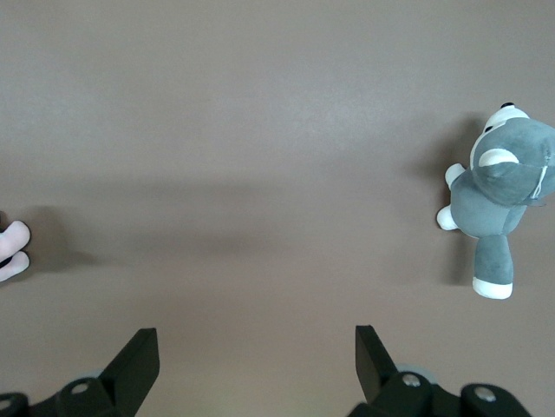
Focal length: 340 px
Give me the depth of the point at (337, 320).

606 mm

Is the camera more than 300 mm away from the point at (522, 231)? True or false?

true

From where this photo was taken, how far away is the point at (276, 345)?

616 mm

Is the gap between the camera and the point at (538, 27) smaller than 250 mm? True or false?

false

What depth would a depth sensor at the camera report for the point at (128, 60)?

526 mm

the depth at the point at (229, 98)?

536 mm

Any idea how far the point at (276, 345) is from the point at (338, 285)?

161 mm

